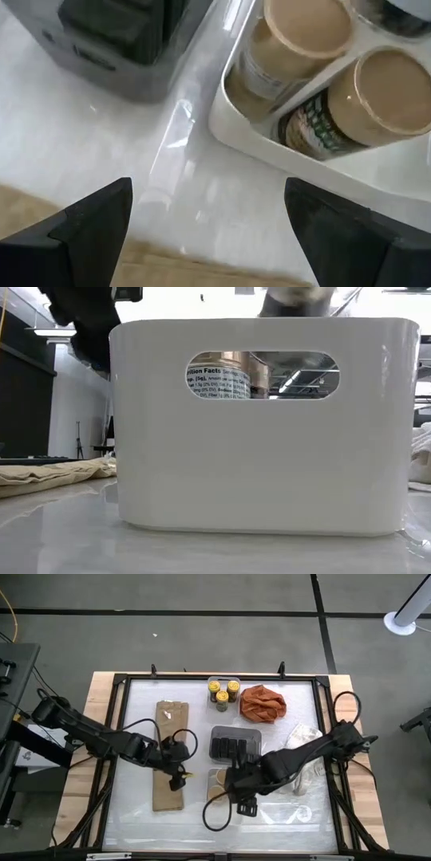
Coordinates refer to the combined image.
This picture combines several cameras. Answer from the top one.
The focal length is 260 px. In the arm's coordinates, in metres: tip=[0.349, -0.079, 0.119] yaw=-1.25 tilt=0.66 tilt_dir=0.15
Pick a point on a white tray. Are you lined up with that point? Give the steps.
White tray: pixel (250, 136)
Spot straight below the gripper: (180, 209)
Offset right in the image: about 0.051 m
Offset up in the image: about 0.055 m
Image right, in the arm's axes = (cos(yaw), sin(yaw)) = (cos(-1.25), sin(-1.25)) = (0.315, -0.949)
Image up, in the arm's axes = (-sin(yaw), cos(yaw)) = (0.949, 0.315)
Move = offset right * image right + offset up * image up = 0.051 * (0.315, -0.949) + 0.055 * (0.949, 0.315) = (0.068, -0.031) m
New position = tip + move = (0.349, -0.079) + (0.068, -0.031) = (0.417, -0.110) m
Distance to move = sqrt(0.068^2 + (-0.031)^2) = 0.075 m
Lined up (within 0.02 m)? 0.075 >= 0.02, so no
